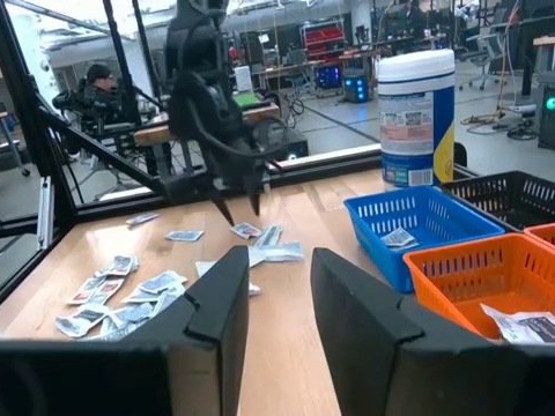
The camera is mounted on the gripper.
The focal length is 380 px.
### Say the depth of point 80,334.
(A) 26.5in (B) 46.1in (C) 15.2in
(C)

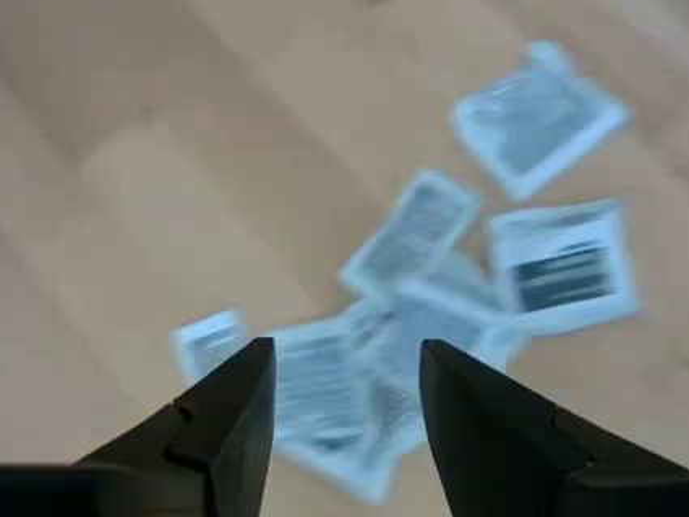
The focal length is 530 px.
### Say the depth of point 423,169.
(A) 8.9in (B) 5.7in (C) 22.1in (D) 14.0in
(A)

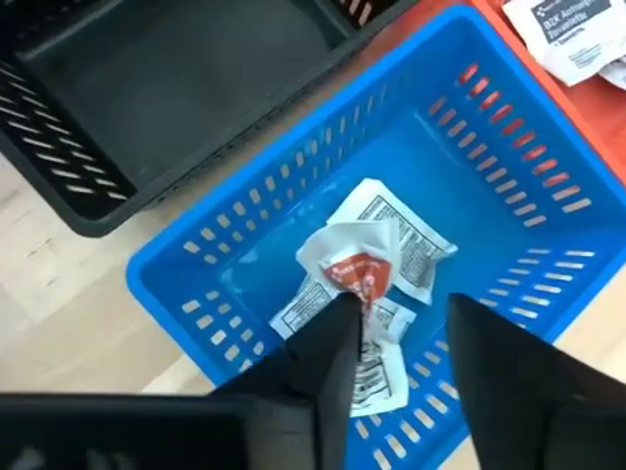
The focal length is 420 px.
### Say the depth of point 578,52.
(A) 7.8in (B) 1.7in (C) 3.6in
(A)

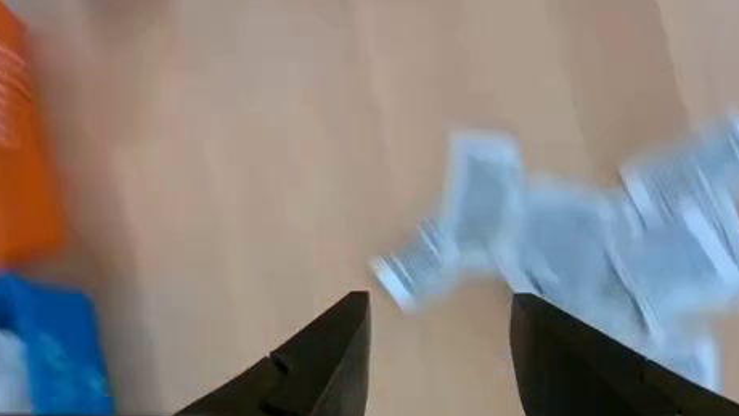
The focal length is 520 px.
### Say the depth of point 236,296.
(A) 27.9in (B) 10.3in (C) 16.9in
(B)

